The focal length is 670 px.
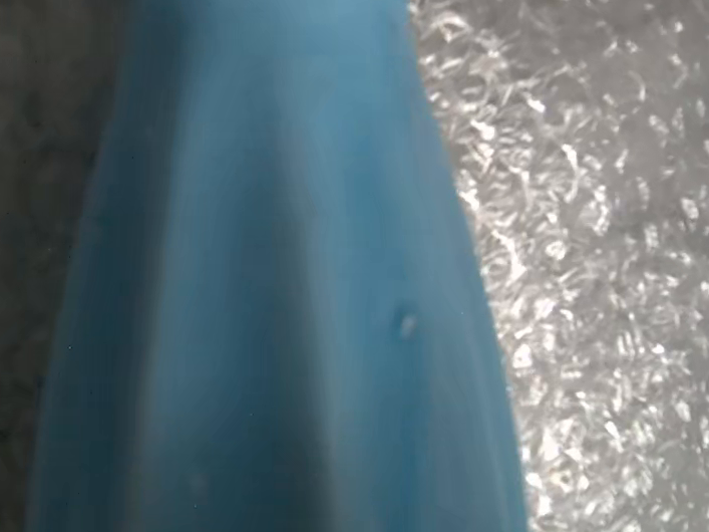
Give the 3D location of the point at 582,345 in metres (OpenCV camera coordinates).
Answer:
(0.045, 0.015, 0.140)

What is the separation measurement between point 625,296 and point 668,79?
0.134 ft

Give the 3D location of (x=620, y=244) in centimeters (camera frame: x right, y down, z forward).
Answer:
(5.2, -0.4, 14.0)

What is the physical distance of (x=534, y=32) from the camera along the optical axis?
121 millimetres

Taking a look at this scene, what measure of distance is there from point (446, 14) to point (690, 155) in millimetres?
66

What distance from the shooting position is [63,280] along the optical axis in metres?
0.090

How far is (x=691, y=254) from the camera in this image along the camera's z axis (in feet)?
0.496

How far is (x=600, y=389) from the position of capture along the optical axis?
14.5 centimetres

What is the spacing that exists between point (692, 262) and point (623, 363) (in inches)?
1.02

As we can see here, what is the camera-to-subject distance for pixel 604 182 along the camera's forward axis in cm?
13.5

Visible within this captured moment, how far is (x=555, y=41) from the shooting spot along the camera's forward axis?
124 mm

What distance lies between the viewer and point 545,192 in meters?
0.129

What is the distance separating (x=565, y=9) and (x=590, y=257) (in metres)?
0.044

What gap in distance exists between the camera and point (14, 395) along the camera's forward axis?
0.294ft

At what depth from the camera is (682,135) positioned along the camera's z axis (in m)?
0.143

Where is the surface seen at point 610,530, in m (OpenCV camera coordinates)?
(0.057, 0.056, 0.156)
